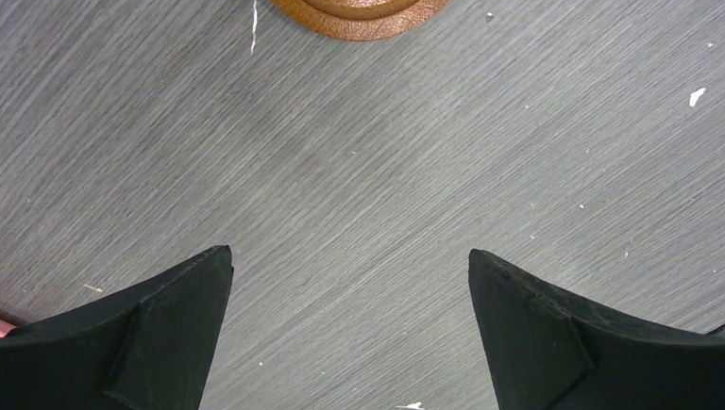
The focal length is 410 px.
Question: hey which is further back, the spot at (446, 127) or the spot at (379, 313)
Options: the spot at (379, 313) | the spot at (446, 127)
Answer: the spot at (379, 313)

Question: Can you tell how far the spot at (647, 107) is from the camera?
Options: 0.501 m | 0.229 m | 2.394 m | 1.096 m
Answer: 0.229 m

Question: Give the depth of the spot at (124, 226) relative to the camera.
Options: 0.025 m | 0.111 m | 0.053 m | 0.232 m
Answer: 0.232 m

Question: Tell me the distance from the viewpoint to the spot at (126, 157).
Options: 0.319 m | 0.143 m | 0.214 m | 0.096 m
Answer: 0.214 m

